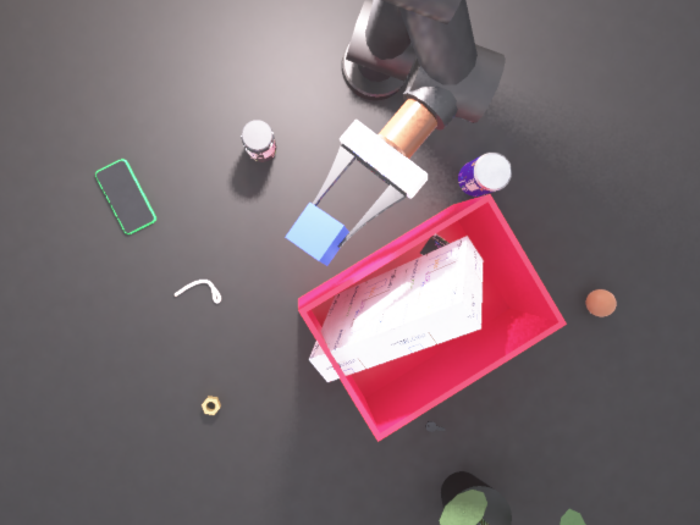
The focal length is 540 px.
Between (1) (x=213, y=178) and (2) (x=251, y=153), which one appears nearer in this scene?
(2) (x=251, y=153)

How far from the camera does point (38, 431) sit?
1073 millimetres

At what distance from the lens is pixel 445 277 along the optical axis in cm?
87.8

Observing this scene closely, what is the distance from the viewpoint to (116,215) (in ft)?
3.509

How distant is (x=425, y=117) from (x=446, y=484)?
2.476ft

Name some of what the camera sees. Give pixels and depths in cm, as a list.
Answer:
- box (403, 310): 87.1 cm
- jar (259, 141): 97.9 cm
- ball (601, 303): 111.8 cm
- phone (125, 197): 107.0 cm

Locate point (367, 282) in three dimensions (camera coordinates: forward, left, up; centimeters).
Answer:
(104.4, -3.3, -3.9)

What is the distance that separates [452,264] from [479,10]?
0.593m

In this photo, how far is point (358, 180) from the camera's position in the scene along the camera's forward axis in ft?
3.677

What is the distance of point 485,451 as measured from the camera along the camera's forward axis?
1.159 metres

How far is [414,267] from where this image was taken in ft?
3.190

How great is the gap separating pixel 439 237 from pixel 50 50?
0.881 m

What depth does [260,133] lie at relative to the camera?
0.979 meters

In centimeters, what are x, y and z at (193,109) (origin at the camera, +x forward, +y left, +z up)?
(108.6, 32.1, 31.6)

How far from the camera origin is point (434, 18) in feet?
2.144

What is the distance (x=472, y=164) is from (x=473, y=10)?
0.347m
